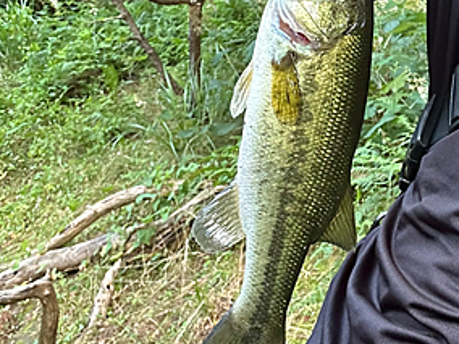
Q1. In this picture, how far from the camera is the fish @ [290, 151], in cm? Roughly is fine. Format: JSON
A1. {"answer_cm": 50}

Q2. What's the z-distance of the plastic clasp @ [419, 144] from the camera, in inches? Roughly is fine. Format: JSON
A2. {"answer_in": 18}

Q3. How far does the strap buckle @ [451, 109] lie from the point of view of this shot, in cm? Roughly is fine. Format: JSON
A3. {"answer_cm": 41}

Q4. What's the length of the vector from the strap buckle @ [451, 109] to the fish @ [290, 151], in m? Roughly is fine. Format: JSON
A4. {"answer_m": 0.12}

